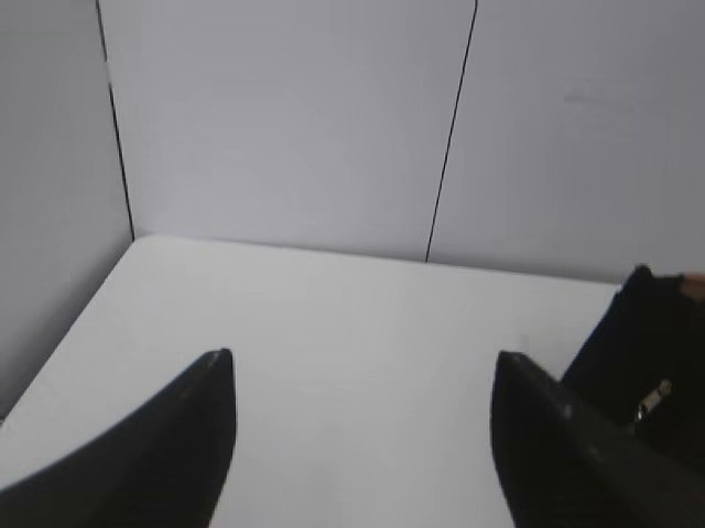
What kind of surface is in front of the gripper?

It is a plain, flat white surface with pale upright panels around it.

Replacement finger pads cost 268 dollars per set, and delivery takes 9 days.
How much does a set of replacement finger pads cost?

A set of replacement finger pads costs 268 dollars.

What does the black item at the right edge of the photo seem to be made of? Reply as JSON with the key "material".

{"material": "fabric"}

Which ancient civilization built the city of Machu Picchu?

Machu Picchu was built by the Inca.

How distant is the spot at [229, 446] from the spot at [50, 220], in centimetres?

50.9

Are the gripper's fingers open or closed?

The gripper is open, with a wide gap between its two dark fingers.

